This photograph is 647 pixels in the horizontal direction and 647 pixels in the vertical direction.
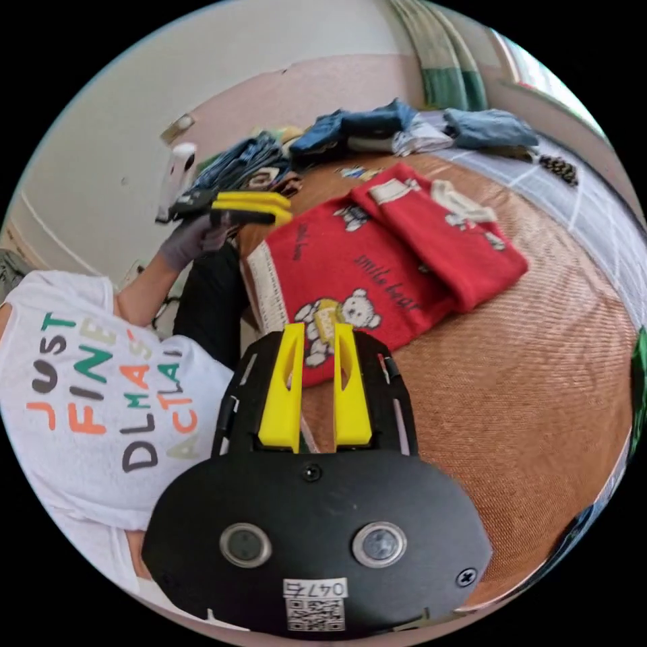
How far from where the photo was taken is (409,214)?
1.157ft

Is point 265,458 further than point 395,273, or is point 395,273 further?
point 395,273

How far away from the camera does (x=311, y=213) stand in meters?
0.475

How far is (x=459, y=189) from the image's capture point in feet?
1.183

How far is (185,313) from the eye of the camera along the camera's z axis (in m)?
0.509

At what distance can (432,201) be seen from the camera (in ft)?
1.148

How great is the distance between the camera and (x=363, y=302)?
33.2 centimetres

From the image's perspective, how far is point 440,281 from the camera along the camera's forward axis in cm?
29.3

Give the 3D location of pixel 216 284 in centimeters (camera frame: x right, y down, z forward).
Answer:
(-34.1, -14.3, 53.3)

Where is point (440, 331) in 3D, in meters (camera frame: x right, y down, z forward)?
(0.188, 0.002, 0.275)

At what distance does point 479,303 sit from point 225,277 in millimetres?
664

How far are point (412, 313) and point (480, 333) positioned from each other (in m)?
0.123

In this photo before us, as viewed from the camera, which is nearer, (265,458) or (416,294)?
(265,458)

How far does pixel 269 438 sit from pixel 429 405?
266mm

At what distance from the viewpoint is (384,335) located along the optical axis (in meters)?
0.301

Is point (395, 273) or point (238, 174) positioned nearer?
point (395, 273)

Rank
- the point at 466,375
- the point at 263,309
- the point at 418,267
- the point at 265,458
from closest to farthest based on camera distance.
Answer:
the point at 265,458 < the point at 466,375 < the point at 418,267 < the point at 263,309

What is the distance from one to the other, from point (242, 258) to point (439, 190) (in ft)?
2.029

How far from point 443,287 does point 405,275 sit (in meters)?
0.073

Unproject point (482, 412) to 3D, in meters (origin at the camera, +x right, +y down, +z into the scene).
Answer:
(0.238, 0.124, 0.212)

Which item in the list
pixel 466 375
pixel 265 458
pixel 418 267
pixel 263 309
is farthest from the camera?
pixel 263 309

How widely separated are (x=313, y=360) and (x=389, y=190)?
444mm

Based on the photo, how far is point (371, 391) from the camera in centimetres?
7.7
